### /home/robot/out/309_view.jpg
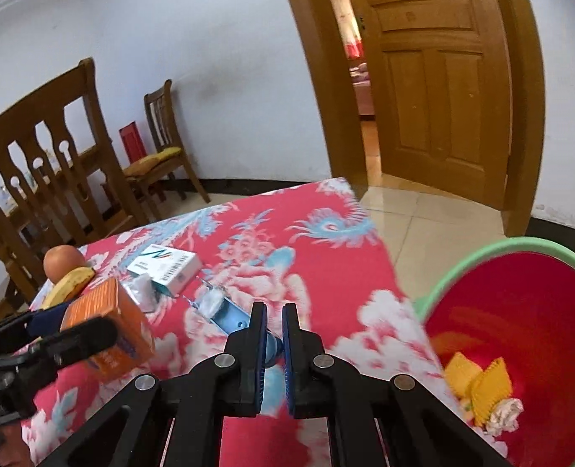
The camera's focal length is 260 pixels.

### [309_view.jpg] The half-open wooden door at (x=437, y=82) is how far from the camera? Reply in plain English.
It's roughly 94.7 cm from the lens.

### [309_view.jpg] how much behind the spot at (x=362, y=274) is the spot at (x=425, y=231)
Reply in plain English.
The gap is 84.4 cm.

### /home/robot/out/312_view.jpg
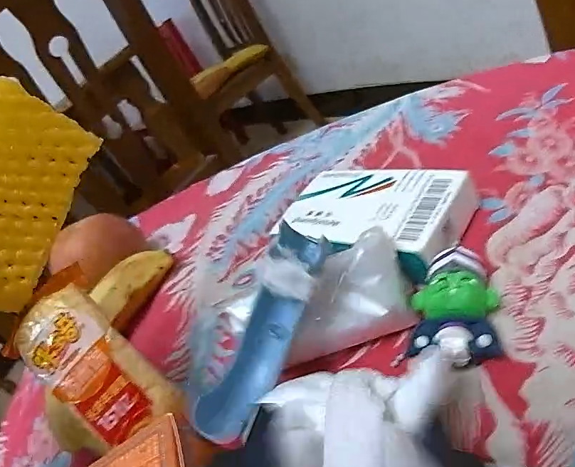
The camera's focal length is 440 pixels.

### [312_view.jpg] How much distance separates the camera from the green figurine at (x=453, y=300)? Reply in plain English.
It's roughly 13.4 cm from the lens.

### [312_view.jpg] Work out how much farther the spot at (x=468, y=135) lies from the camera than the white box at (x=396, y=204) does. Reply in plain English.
I'd say 4.6 cm.

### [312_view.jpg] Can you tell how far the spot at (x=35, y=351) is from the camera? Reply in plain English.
15.2 cm from the camera.

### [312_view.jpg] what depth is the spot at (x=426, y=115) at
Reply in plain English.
27.2 cm or so.

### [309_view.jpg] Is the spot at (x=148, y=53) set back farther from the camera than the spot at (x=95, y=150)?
Yes

